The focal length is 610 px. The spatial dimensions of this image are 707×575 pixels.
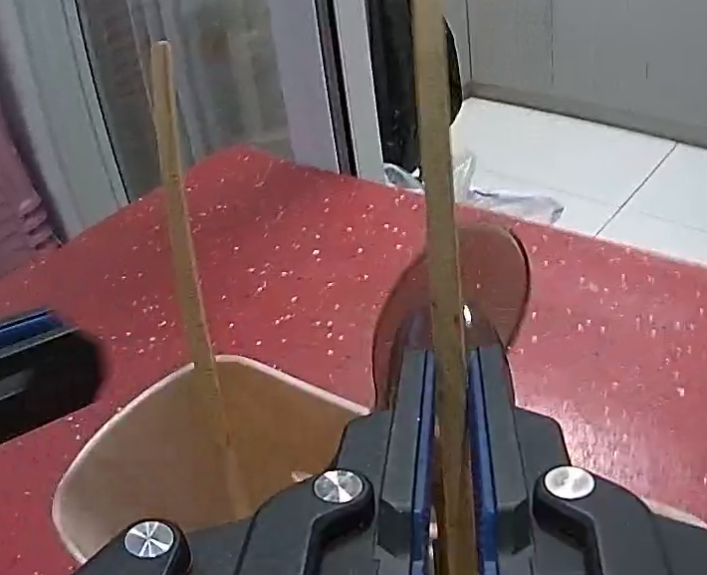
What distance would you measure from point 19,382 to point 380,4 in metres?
0.826

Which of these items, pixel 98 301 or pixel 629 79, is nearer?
pixel 98 301

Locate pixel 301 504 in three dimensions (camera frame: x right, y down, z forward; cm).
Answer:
(-0.7, 2.9, 7.8)

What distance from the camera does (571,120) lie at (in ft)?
6.188

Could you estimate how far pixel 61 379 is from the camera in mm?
123

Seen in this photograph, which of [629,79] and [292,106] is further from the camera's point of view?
[629,79]

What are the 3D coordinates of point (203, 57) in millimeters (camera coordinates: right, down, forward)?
(-204, -293, 748)

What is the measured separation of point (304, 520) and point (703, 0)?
70.52 inches

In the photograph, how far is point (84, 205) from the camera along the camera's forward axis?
46.07 inches

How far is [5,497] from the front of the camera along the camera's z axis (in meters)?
0.299

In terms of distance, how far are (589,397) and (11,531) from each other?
322mm

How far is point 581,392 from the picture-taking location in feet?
1.011

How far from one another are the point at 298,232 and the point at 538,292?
19.9 centimetres

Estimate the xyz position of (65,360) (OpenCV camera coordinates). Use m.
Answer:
(-0.064, 0.017, 0.124)

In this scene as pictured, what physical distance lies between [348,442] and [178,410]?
9.2cm

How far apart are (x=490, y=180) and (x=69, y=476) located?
160.2 centimetres

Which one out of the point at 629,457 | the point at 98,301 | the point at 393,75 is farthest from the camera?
the point at 393,75

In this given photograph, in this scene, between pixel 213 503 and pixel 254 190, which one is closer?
pixel 213 503

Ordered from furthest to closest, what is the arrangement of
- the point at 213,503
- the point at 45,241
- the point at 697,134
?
the point at 697,134 > the point at 45,241 > the point at 213,503

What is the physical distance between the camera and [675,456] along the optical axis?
26.0 cm

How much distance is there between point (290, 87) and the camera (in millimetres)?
563

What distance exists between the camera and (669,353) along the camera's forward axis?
1.038 feet

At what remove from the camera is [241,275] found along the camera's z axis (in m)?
0.449
